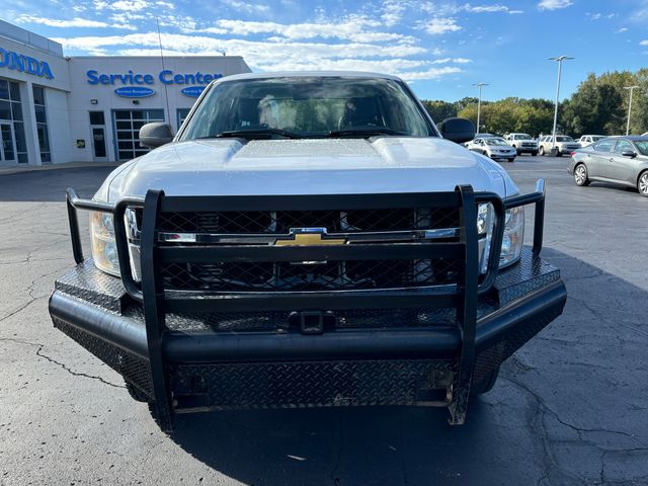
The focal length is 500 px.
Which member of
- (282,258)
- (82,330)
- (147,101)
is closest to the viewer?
(282,258)

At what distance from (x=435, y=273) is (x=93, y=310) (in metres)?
1.49

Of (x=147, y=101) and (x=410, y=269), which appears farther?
(x=147, y=101)

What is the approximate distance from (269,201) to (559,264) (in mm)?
5178

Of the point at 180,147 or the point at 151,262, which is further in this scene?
the point at 180,147

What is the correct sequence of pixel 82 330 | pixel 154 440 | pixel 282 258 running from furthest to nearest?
pixel 154 440, pixel 82 330, pixel 282 258

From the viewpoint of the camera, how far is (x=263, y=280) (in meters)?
2.06

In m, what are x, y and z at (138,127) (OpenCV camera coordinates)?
(-11.96, -7.46, 31.95)

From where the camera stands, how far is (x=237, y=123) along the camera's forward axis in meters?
3.49

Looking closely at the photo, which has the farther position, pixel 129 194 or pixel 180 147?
pixel 180 147

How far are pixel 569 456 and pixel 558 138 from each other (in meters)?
44.7

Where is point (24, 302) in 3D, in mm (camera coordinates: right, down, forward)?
(-2874, 569, 4770)

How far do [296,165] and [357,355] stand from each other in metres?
0.83

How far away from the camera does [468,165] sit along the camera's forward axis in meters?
2.19

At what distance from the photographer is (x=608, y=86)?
2616 inches

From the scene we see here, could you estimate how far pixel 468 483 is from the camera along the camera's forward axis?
2.29 m

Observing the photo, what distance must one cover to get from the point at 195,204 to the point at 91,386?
2000 millimetres

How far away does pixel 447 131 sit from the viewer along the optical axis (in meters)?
3.79

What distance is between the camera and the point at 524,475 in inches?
92.6

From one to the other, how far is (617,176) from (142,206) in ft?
48.0

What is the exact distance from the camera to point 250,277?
81.0 inches

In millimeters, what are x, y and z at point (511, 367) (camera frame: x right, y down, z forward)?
(1311, 865, 3465)

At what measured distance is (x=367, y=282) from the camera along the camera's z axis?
2.07 meters
